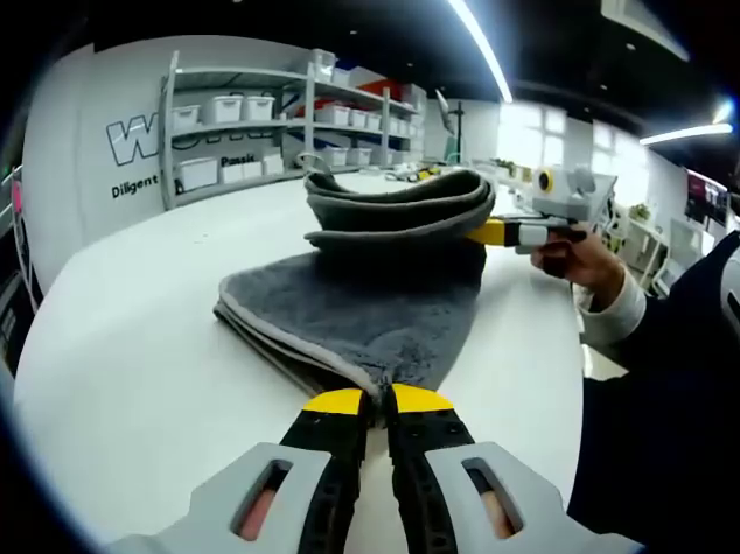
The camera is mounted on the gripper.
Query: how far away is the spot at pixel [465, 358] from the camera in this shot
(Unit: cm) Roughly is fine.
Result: 17 cm
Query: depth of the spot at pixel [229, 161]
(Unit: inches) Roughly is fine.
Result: 85 in
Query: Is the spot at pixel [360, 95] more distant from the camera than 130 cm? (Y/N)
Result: Y
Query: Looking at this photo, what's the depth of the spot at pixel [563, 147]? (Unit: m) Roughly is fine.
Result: 3.54 m
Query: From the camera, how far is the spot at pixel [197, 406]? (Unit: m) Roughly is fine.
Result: 0.12 m
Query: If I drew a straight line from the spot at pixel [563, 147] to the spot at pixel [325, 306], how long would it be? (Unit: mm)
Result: 6041 mm
